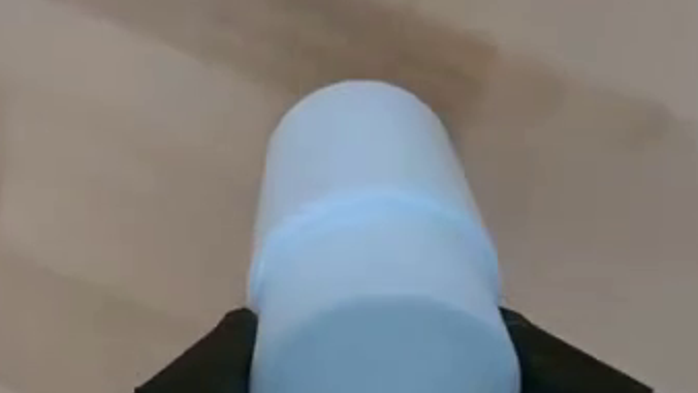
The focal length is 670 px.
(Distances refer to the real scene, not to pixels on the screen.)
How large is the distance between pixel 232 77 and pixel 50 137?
0.049 meters

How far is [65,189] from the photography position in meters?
0.163

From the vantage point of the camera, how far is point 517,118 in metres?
0.147

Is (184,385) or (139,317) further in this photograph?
(139,317)

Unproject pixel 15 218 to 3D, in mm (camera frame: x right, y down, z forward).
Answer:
(-87, 6, 167)

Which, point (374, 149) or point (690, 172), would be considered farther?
point (690, 172)

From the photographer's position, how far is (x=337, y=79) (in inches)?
5.79

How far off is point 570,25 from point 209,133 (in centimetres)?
8.1

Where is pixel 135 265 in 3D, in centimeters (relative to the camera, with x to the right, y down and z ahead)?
(-5.6, 1.8, 17.0)

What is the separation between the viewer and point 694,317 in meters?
0.163

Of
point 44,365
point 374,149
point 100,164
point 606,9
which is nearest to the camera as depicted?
point 374,149

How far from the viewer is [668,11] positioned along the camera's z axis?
137 millimetres

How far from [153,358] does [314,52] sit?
0.316 ft

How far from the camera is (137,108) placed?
153 mm

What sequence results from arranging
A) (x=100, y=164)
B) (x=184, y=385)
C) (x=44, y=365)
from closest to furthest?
(x=184, y=385)
(x=100, y=164)
(x=44, y=365)

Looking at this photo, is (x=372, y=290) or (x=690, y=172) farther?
(x=690, y=172)

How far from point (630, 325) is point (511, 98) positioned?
0.065 meters

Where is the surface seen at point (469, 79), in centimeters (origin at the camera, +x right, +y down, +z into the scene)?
(2.5, -2.5, 14.5)

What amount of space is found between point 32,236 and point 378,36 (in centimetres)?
10.3

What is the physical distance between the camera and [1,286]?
17.6cm

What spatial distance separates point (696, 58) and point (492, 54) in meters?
0.040

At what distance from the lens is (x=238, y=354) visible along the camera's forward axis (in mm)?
85

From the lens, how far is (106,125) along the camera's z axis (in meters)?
0.155
